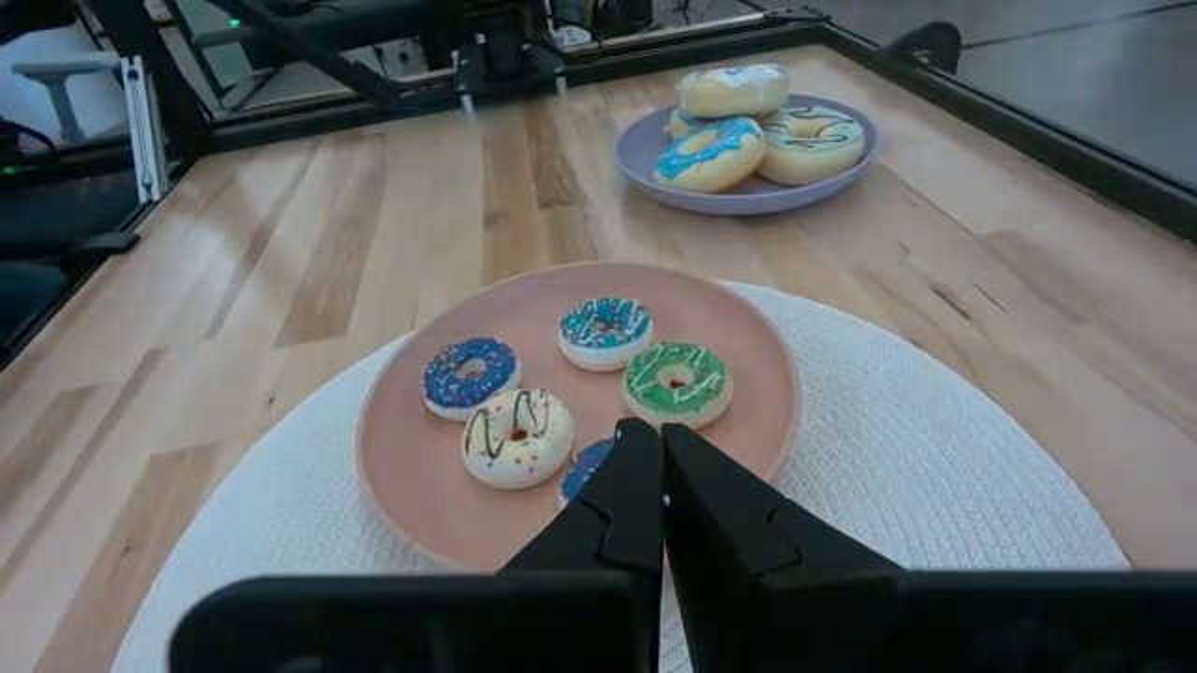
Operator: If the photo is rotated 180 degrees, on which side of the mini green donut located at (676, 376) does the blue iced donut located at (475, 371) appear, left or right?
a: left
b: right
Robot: b: right
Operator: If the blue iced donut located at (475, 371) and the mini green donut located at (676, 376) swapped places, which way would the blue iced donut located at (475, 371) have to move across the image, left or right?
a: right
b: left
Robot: a: right
